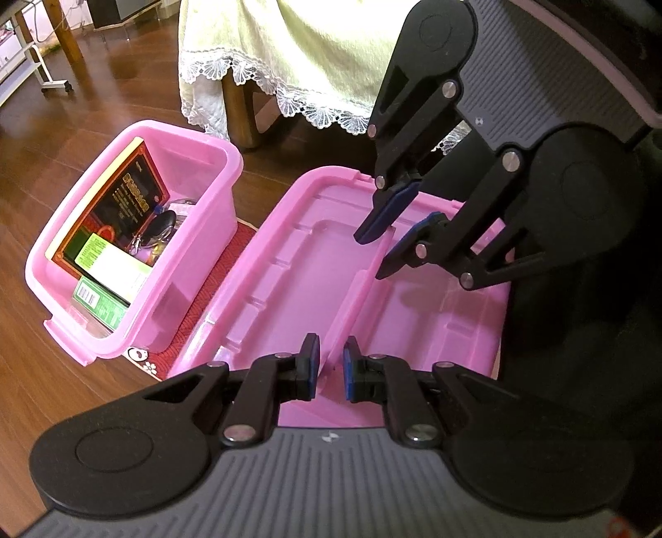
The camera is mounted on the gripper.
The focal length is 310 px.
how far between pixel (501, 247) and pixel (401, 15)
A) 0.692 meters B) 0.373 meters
B) 0.373 meters
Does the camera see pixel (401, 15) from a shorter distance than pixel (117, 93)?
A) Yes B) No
A) Yes
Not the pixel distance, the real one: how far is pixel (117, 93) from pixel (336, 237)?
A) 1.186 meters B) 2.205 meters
A) 1.186 meters
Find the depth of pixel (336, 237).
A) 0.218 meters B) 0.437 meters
A) 0.218 meters
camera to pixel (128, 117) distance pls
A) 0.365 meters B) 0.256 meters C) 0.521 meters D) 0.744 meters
D) 0.744 meters
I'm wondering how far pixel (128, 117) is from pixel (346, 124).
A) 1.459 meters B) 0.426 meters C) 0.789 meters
C) 0.789 meters
